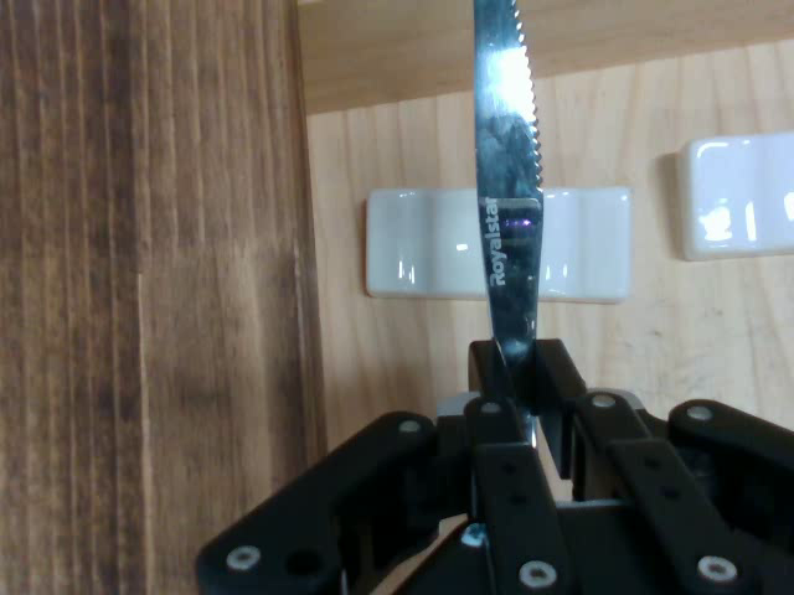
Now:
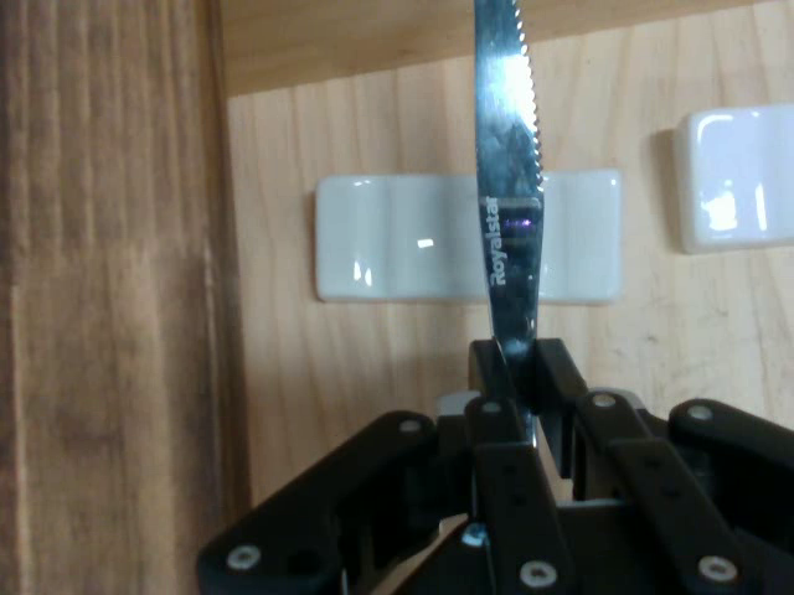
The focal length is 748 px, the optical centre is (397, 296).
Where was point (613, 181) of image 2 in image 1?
[624, 197]
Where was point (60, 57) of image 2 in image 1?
[176, 91]
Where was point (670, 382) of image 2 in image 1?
[672, 371]
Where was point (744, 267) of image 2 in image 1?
[737, 272]
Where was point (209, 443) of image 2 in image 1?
[298, 400]
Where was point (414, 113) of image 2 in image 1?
[452, 136]
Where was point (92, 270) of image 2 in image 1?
[203, 263]
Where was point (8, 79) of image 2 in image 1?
[132, 108]
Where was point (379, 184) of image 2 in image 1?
[421, 195]
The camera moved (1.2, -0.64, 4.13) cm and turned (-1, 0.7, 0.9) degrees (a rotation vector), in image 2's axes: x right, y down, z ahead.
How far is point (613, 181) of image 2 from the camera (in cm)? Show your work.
Same point in image 1: (624, 197)
Lens distortion: small
Without the rotation = (624, 197) rotated by (1, -0.7, -0.9) degrees = (613, 181)
Parallax in x = 613 − 613 = 0 px, too small to triangulate
Depth ≈ 24.5 cm
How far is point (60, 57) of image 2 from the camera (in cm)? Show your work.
Same point in image 1: (176, 91)
Lens distortion: small
Without the rotation = (176, 91) rotated by (1, -0.7, -0.9) degrees = (162, 80)
Parallax in x = 162 − 60 = 102 px
Pixels from centre = 162 − 397 = -235 px
Depth = (focal length × move right − pixels from centre × move ahead) ÷ parallax = (748 × 1.2 − (-235) × 4.13) ÷ 102 = (897.6 − (-970.55)) ÷ 102 = 1868.15 ÷ 102 = 18.3 cm
